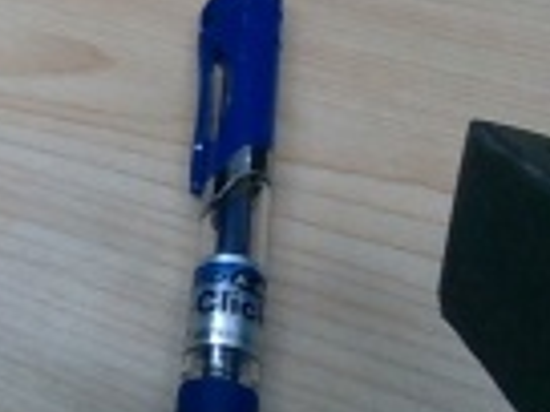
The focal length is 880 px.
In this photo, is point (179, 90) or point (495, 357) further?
point (179, 90)

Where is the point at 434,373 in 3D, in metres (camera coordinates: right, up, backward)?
(0.023, -0.025, -0.144)

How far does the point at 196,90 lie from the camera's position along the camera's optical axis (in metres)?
0.171

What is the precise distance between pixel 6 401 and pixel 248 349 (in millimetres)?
38

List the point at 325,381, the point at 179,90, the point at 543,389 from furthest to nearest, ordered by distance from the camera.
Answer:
the point at 179,90, the point at 325,381, the point at 543,389

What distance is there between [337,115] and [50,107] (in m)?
0.055

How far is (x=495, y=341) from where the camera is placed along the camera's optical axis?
100mm

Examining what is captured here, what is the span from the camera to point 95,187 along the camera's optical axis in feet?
0.513

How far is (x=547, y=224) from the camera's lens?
9.1cm

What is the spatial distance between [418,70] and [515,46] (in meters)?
0.021

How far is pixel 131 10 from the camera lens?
18.2cm

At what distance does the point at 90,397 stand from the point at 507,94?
9.7 centimetres

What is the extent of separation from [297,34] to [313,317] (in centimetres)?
6.3

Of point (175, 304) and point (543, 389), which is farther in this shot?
point (175, 304)

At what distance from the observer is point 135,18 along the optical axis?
181 mm

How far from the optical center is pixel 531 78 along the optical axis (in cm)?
18.1

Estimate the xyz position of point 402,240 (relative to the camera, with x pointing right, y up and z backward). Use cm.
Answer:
(2.0, -0.5, -15.7)

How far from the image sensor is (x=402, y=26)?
0.186 metres

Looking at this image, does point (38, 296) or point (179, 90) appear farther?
point (179, 90)

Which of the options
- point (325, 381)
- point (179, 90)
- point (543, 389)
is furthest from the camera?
point (179, 90)

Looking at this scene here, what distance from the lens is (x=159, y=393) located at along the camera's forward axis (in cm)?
13.7

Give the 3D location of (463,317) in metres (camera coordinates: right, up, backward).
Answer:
(0.020, -0.012, -0.106)

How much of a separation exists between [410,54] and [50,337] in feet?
0.297
